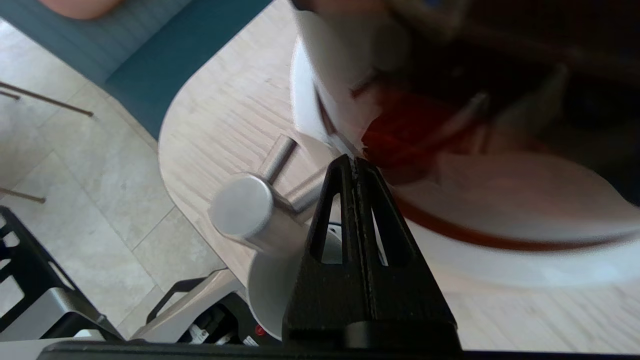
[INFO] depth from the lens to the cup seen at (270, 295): 22 centimetres.
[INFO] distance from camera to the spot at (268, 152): 43 centimetres.
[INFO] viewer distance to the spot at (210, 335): 90 centimetres.
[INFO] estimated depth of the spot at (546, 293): 32 centimetres.
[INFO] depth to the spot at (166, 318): 90 centimetres.
